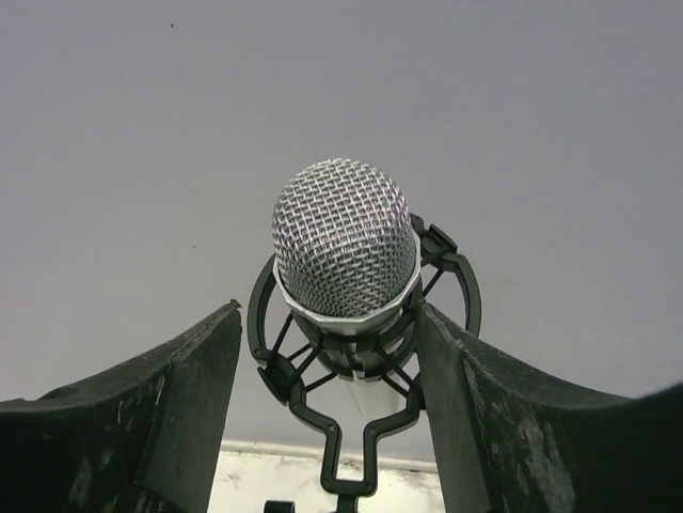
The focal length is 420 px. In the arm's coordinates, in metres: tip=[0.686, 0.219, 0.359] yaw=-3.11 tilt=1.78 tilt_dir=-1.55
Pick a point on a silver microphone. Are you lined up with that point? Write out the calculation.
Silver microphone: pixel (347, 267)
Where the gripper would land if it went straight down: (327, 314)
Gap right in the picture ≈ 0.009 m
Gap up in the picture ≈ -0.021 m (measured parallel to the ground, though from here the point appears above the landing spot)
Picture right, in the arm's axes = (cos(yaw), sin(yaw)) = (cos(-3.11), sin(-3.11)) = (-1.000, -0.032)
Picture up, in the arm's axes = (-sin(yaw), cos(yaw)) = (0.032, -1.000)
Move = gap right * picture right + gap up * picture up = 0.009 * (-1.000, -0.032) + (-0.021) * (0.032, -1.000) = (-0.010, 0.021) m
Goal = tip + move = (0.686, 0.219) + (-0.010, 0.021) = (0.676, 0.240) m
Distance to move = sqrt((-0.010)^2 + 0.021^2) = 0.023 m
Lined up (within 0.02 m)? 0.023 >= 0.02, so no
